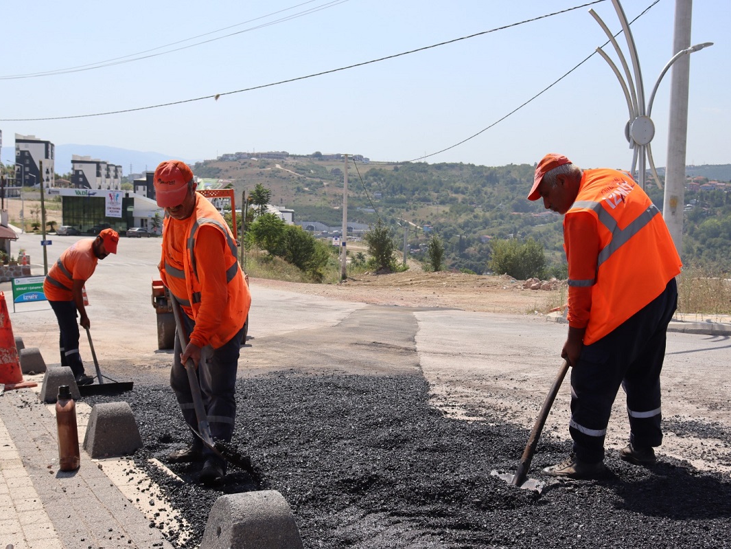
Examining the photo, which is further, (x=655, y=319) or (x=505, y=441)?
(x=505, y=441)

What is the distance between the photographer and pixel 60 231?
77.2 meters

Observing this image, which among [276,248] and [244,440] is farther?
[276,248]

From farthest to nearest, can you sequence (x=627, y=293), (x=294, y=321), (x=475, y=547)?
(x=294, y=321), (x=627, y=293), (x=475, y=547)

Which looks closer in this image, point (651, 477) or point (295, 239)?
point (651, 477)

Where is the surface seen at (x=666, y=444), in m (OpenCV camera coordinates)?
(2.16, 1.22, 5.32)

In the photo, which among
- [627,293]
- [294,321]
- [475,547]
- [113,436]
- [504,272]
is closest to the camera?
[475,547]

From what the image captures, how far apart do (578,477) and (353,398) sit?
8.81ft

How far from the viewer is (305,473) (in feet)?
14.8

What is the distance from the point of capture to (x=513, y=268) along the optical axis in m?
47.2

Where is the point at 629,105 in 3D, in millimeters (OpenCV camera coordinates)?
(5225, -3348, 14725)

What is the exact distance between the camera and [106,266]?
1531 inches

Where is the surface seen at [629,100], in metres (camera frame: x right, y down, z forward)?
(5.23, -3.44, 14.69)

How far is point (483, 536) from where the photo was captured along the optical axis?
3547mm

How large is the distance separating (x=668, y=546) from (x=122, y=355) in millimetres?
9046

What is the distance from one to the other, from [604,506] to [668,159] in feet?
39.0

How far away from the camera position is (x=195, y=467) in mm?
4803

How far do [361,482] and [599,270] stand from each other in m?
1.84

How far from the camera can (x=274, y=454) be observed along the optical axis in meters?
4.93

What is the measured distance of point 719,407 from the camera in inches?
265

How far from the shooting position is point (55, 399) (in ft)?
23.1

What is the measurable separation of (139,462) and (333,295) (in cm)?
2232

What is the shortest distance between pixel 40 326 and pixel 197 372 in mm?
11921
